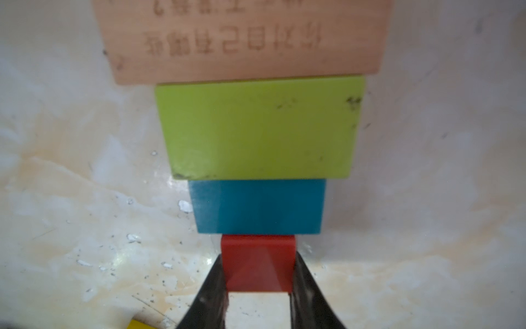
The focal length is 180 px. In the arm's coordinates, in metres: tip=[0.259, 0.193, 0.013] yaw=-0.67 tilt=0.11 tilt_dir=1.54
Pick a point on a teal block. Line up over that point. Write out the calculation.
Teal block: pixel (236, 207)
Spot straight below the gripper: (258, 264)
Gap right in the image ≈ -0.007 m
Gap up in the image ≈ 0.041 m
Image right, in the arm's axes = (cos(yaw), sin(yaw)) = (cos(-0.67), sin(-0.67)) = (0.784, -0.621)
Image up, in the arm's axes = (-sin(yaw), cos(yaw)) = (0.621, 0.784)
Move = gap right * image right + gap up * image up = -0.007 * (0.784, -0.621) + 0.041 * (0.621, 0.784) = (0.020, 0.036) m
Target = tip + move = (0.259, 0.193) + (0.020, 0.036) = (0.279, 0.229) m
Distance to move = sqrt(0.020^2 + 0.036^2) = 0.041 m
Lined up to begin with (within 0.02 m)? 0.041 >= 0.02, so no
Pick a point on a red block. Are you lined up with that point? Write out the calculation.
Red block: pixel (258, 257)
Spot straight below the gripper: (258, 264)
Gap right in the image ≈ 0.001 m
Gap up in the image ≈ 0.020 m
Image right, in the arm's axes = (cos(yaw), sin(yaw)) = (cos(-0.67), sin(-0.67)) = (0.784, -0.621)
Image up, in the arm's axes = (-sin(yaw), cos(yaw)) = (0.621, 0.784)
Move = gap right * image right + gap up * image up = 0.001 * (0.784, -0.621) + 0.020 * (0.621, 0.784) = (0.013, 0.015) m
Target = tip + move = (0.259, 0.193) + (0.013, 0.015) = (0.272, 0.208) m
Distance to move = sqrt(0.013^2 + 0.015^2) = 0.01985 m
Lined up (within 0.02 m)? 0.01985 < 0.02, so yes
